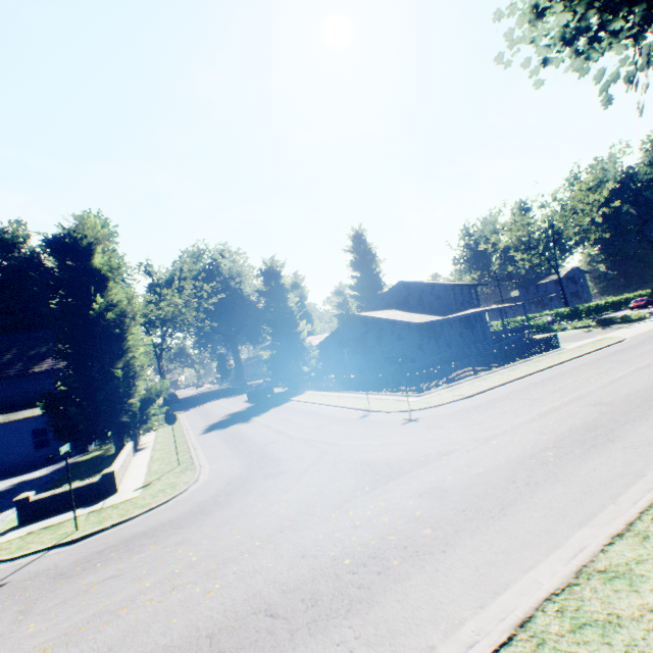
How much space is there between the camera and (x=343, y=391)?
27.2 metres

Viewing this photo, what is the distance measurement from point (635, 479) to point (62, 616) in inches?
442

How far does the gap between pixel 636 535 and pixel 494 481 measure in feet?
9.23

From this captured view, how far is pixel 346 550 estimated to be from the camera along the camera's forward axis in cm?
616

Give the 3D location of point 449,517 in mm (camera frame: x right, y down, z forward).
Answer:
(2454, 3818, 6516)

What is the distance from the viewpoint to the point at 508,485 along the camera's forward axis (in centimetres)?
727

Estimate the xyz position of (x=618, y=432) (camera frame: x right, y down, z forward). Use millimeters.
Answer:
(7876, 2845, 8797)

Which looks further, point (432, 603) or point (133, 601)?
point (133, 601)

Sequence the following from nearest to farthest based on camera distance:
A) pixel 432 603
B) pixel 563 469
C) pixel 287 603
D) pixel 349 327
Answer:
pixel 432 603 → pixel 287 603 → pixel 563 469 → pixel 349 327

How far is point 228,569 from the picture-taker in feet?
20.7

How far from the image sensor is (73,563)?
25.8 ft

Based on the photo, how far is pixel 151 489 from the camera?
11.9m

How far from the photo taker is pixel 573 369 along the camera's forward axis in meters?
17.5

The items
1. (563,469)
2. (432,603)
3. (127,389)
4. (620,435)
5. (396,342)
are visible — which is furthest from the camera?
(396,342)

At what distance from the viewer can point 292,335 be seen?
37.2 m

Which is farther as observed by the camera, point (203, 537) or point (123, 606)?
point (203, 537)

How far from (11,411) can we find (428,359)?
112ft

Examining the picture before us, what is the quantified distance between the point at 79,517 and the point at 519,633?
12572 millimetres

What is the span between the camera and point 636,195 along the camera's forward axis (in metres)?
70.5

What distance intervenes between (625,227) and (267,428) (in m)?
102

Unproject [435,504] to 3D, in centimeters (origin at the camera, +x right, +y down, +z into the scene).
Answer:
(236, 387, 710)

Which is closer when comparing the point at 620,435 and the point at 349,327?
the point at 620,435

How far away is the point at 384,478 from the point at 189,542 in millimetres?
5063
